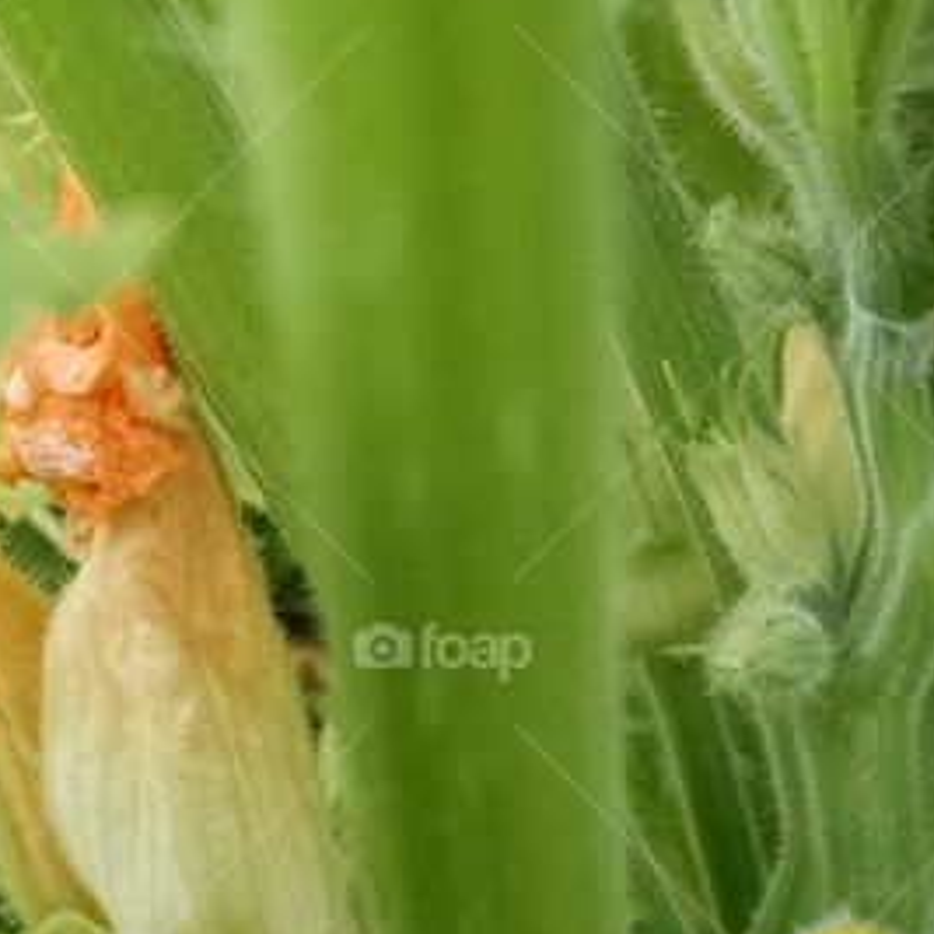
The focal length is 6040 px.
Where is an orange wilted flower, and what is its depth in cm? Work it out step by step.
Pixel: (92, 397)
Edges: (75, 169), (85, 533)
Apparent span = √((85 − 75)² + (533 − 169)²) = 364 px
Actual span ≈ 4.6 cm
Distance = focal length × actual span / apparent span = 6040 × 4.6 / 364 = 76.3 cm
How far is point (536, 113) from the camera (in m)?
0.617
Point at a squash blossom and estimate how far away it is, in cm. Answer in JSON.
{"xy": [194, 774], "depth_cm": 76.9}
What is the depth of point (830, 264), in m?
0.794
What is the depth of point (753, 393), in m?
0.779
